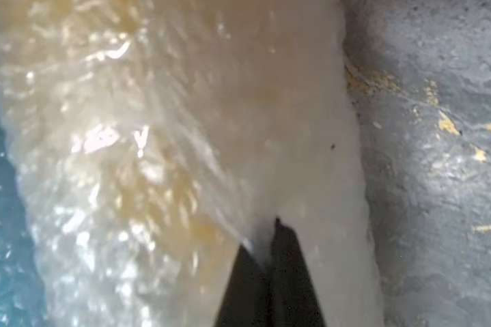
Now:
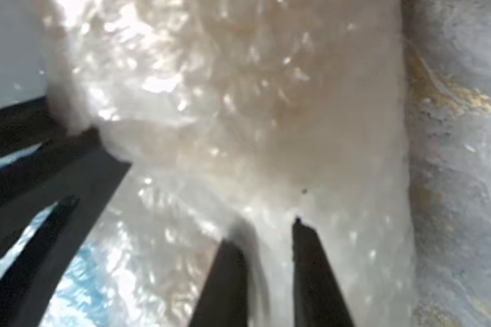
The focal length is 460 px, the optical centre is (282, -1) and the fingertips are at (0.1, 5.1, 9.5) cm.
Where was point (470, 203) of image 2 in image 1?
[376, 177]
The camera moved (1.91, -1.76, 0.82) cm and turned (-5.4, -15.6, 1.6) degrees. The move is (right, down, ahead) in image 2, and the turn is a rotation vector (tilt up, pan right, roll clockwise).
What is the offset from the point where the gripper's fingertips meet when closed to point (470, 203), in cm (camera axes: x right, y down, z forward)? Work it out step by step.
Match in image 1: (376, 177)
Lens distortion: small
With the camera's turn undone = (376, 177) rotated by (5.4, 15.6, -1.6) degrees = (517, 139)
Disparity in y = 139 − 203 = -64 px
Pixels from centre = 139 − (-1) = 140 px
Depth = (focal length × move down − pixels from centre × move ahead) ÷ disparity = (460 × (-1.76) − 140 × 0.82) ÷ (-64) = (-809.6 − 114.8) ÷ (-64) = -924.4 ÷ (-64) = 14.4 cm
Right of the camera ≈ 6.0 cm
Down from the camera ≈ 6.0 cm
From the fingertips = (right, down, depth) − fingertips = (6.0, 6.0, 14.4) − (0.1, 5.1, 9.5) = (5.9, 0.9, 4.9) cm
Would closing now pinch that exact spot? no
